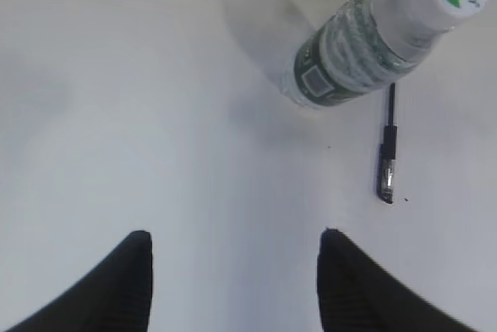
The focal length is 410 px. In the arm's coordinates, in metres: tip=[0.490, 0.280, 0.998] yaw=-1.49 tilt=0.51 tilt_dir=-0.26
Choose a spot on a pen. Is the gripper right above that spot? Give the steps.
Pen: pixel (388, 146)
Going straight down, the gripper lands at: (181, 221)
Error right in the image ≈ 0.179 m
Error up in the image ≈ 0.065 m
Image right, in the arm's axes = (cos(yaw), sin(yaw)) = (cos(-1.49), sin(-1.49)) = (0.081, -0.997)
Image up, in the arm's axes = (-sin(yaw), cos(yaw)) = (0.997, 0.081)
Move = error right * image right + error up * image up = 0.179 * (0.081, -0.997) + 0.065 * (0.997, 0.081) = (0.079, -0.173) m
Target = tip + move = (0.490, 0.280) + (0.079, -0.173) = (0.569, 0.107) m
Length of the move = sqrt(0.079^2 + (-0.173)^2) = 0.190 m
Lined up (within 0.02 m)? 0.190 >= 0.02, so no
